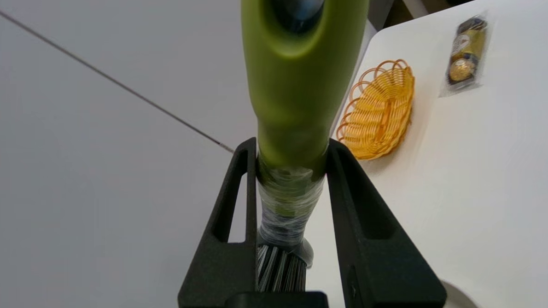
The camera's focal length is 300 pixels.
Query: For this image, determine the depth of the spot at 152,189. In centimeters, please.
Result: 41cm.
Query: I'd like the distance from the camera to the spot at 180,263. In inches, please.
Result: 17in.
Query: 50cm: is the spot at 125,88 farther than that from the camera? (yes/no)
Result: No.
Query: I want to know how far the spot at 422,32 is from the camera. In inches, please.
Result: 22in.
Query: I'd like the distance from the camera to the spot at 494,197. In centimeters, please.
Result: 35cm.
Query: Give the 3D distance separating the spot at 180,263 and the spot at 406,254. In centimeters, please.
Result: 42cm.
